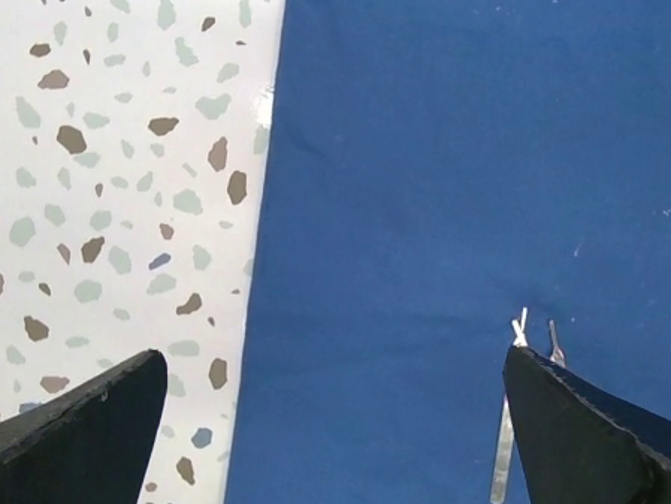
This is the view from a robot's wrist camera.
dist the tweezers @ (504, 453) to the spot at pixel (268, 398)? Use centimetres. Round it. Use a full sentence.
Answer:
The actual distance between the tweezers @ (504, 453) and the spot at pixel (268, 398) is close to 15 cm.
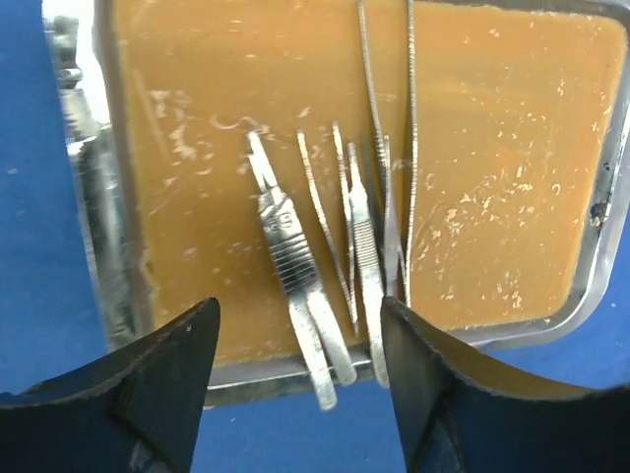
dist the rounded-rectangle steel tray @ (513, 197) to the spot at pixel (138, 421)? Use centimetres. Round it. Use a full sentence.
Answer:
The actual distance between the rounded-rectangle steel tray @ (513, 197) and the spot at pixel (138, 421) is close to 19 cm.
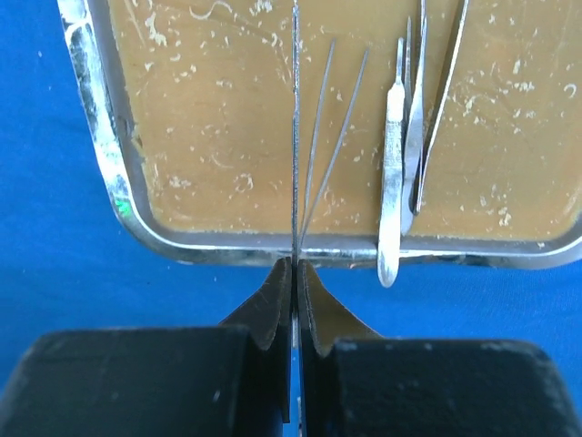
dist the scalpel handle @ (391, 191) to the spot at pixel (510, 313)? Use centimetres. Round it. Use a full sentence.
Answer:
The actual distance between the scalpel handle @ (391, 191) and the spot at pixel (510, 313) is close to 12 cm.
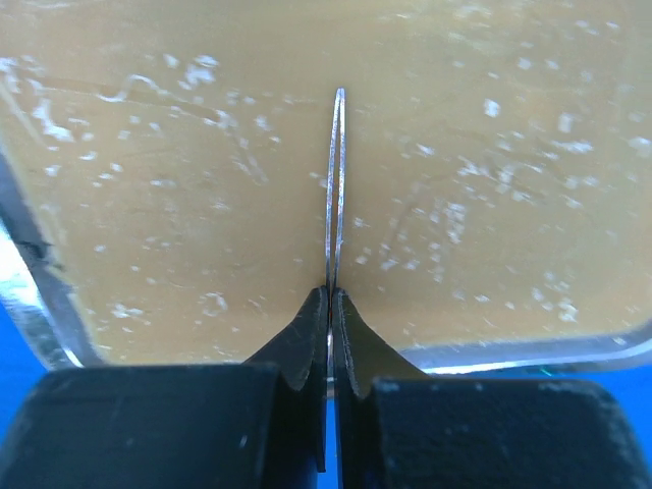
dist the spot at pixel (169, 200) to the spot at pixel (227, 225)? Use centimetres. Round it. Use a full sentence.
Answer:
The actual distance between the spot at pixel (169, 200) and the spot at pixel (227, 225) is close to 2 cm.
